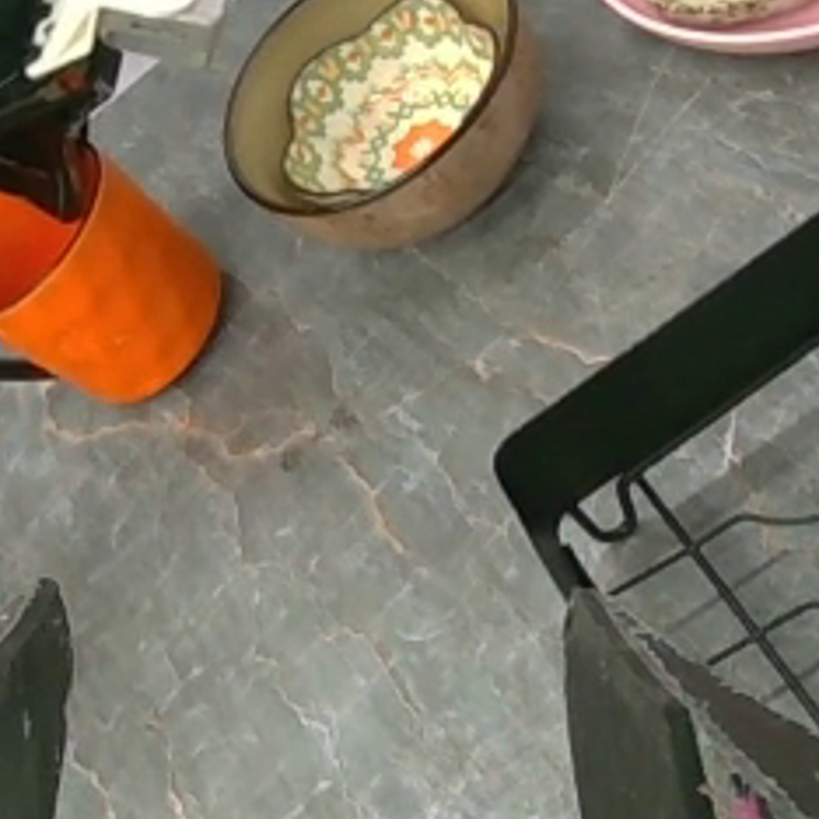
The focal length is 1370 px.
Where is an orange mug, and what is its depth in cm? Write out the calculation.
Pixel: (110, 299)
Edges: (52, 376), (125, 176)
Size in pixels = √((125 - 52)² + (376 - 176)²) = 213 px
Physical size ≈ 9.1 cm
Distance = focal length · physical size / size in pixels = 1370 · 9.1 / 213 = 58.5 cm
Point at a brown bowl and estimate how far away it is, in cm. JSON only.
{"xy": [467, 173], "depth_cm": 50.3}
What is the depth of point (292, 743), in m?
0.484
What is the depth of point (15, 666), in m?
0.125
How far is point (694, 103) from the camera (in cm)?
52.0
